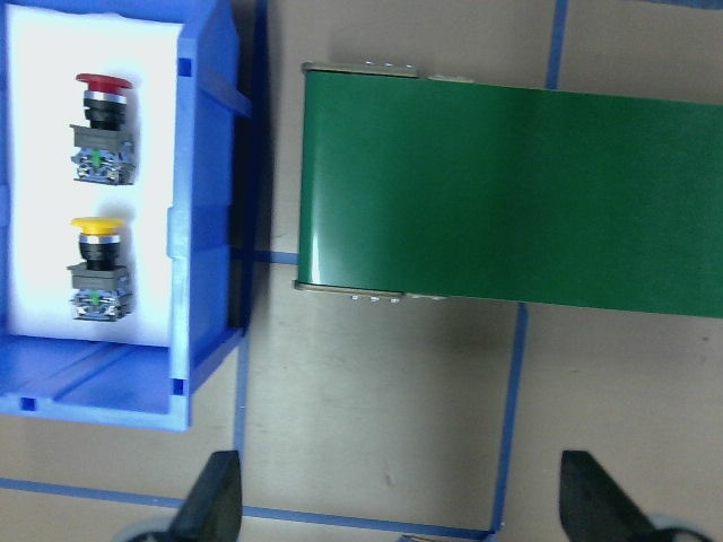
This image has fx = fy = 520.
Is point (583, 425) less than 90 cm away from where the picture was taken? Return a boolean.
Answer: True
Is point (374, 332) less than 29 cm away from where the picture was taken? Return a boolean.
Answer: False
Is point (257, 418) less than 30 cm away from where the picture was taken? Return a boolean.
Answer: False
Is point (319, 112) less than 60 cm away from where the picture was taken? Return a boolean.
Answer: True
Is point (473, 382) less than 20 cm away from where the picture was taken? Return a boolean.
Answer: False
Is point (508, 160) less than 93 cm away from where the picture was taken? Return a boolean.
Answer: True
